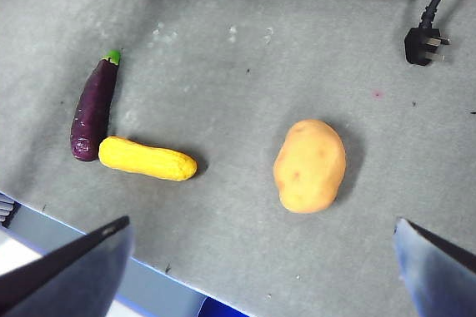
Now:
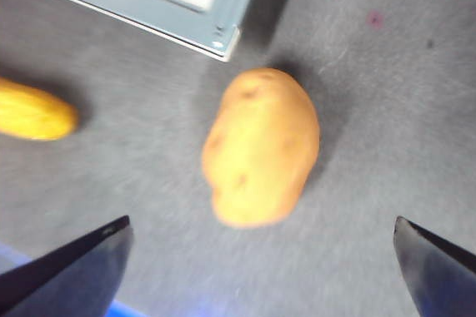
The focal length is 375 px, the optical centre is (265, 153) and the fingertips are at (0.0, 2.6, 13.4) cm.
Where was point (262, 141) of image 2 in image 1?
[307, 150]
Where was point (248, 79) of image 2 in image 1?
[300, 124]
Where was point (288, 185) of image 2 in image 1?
[324, 178]
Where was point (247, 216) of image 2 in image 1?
[300, 198]
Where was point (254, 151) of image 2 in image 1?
[302, 157]
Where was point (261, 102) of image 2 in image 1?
[306, 132]
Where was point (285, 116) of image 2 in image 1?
[320, 138]
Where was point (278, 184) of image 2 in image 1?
[317, 176]
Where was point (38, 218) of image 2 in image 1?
[166, 235]
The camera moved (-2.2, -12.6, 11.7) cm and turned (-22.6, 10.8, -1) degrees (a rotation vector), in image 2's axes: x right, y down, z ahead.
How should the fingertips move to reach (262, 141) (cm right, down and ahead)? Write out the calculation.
Same point in image 1: (307, 150)
Lens distortion: small
Without the rotation = (307, 150) rotated by (22.6, -10.8, 1) degrees = (237, -7)
Shift in y = -7 - 141 = -148 px
Pixels from centre = -7 - 153 = -160 px
Depth = (focal length * move down - pixels from centre * move ahead) / shift = (375 * (-12.6) - (-160) * 11.7) / (-148) = (-4725 - (-1872)) / (-148) = -2853 / (-148) = 19.3 cm
Right of the camera = (x - centre x) * depth / focal length = (262 - 265) * 19.3 / 375 = -0.2 cm
Down from the camera = (y - centre y) * depth / focal length = (141 - 153) * 19.3 / 375 = -0.6 cm
Offset = (right, down, depth) - fingertips = (-0.2, -0.6, 19.3) - (0.0, 2.6, 13.4) = (-0.2, -3.2, 5.9) cm
Would the fingertips close on that exact spot? no
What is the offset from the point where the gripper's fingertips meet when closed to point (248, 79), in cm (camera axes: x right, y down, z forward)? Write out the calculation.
Same point in image 1: (300, 124)
Lens distortion: small
Without the rotation = (300, 124) rotated by (22.6, -10.8, 1) degrees = (230, -39)
Shift in y = -39 - 79 = -118 px
Pixels from centre = -39 - 153 = -192 px
Depth = (focal length * move down - pixels from centre * move ahead) / shift = (375 * (-12.6) - (-192) * 11.7) / (-118) = (-4725 - (-2246.4)) / (-118) = -2478.6 / (-118) = 21.0 cm
Right of the camera = (x - centre x) * depth / focal length = (248 - 265) * 21.0 / 375 = -1.0 cm
Down from the camera = (y - centre y) * depth / focal length = (79 - 153) * 21.0 / 375 = -4.1 cm
Offset = (right, down, depth) - fingertips = (-1.0, -4.1, 21.0) - (0.0, 2.6, 13.4) = (-1.0, -6.7, 7.6) cm
Would the fingertips close on that exact spot? no
